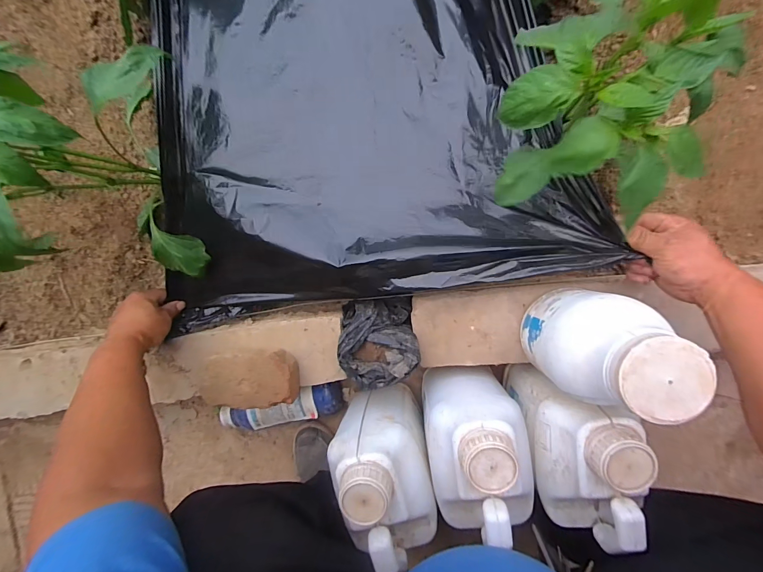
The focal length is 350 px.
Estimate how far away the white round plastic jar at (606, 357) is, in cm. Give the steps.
Endpoints: (521, 321), (717, 387)
Actual size ≈ 24.3 cm
Size in the image = sqrt((717 - 521)^2 + (387 - 321)^2) = 207 px
Distance = focal length * actual size / size in the image = 350 * 24.3 / 207 = 41.1 cm
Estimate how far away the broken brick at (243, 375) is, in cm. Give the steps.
Endpoints: (199, 384), (300, 377)
Actual size ≈ 16.5 cm
Size in the image = sqrt((300 - 199)^2 + (384 - 377)^2) = 101 px
Distance = focal length * actual size / size in the image = 350 * 16.5 / 101 = 57.2 cm
